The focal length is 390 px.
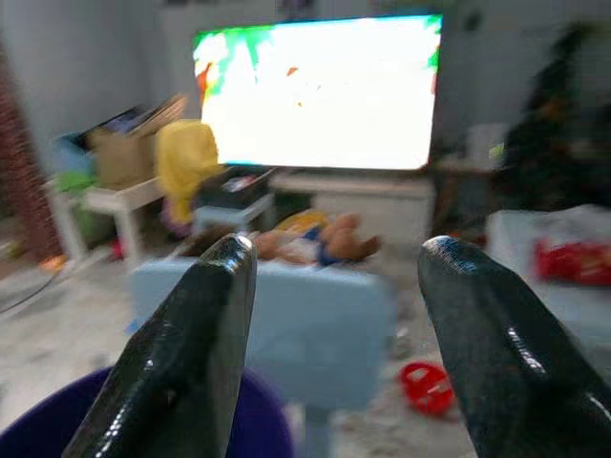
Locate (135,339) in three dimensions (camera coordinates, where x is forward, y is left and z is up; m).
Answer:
(0.063, 0.028, -0.018)

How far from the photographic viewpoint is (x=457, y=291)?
7.8cm

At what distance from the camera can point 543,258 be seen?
2.471 feet

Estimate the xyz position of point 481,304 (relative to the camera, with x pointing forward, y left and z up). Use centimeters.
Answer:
(6.9, -3.1, -1.4)

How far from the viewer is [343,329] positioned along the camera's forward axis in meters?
0.482

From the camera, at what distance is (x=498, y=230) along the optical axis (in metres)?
0.924

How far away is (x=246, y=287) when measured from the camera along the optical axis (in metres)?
0.086

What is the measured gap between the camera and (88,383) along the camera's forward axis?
396 millimetres

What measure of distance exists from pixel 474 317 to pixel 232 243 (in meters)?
0.051

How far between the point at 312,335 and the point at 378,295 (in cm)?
10.0

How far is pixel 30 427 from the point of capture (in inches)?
14.31

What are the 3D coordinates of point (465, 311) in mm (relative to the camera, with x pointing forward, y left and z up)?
(74, -30, -16)

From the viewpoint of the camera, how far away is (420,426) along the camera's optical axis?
0.968 metres

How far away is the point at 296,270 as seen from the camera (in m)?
0.496

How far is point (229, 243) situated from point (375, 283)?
40.5cm
